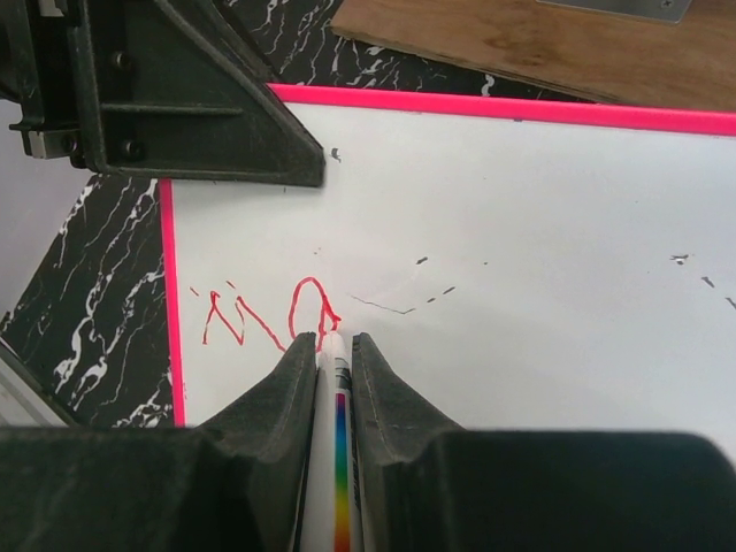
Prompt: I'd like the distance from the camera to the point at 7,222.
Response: 20.9 in

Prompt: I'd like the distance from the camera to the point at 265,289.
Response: 7.7 in

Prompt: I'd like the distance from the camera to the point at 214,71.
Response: 6.5 in

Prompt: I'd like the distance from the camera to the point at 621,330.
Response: 6.4 in

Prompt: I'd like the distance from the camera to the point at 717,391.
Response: 6.2 in

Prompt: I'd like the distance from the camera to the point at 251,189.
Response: 7.3 in

